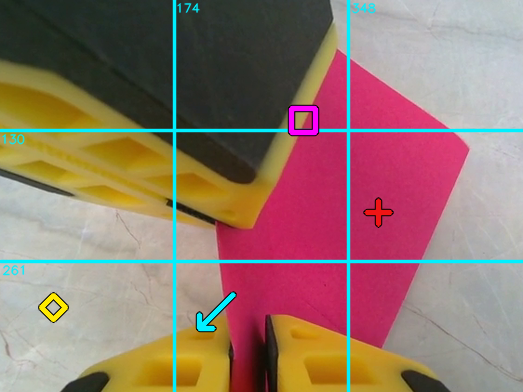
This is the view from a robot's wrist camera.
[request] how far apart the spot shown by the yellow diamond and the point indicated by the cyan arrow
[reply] 6.4 cm.
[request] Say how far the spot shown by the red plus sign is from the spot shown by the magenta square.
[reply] 9.7 cm.
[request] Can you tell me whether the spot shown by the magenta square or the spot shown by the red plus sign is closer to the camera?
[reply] The spot shown by the magenta square.
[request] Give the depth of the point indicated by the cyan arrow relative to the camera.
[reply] 8.1 cm.
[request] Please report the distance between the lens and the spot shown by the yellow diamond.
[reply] 11.6 cm.
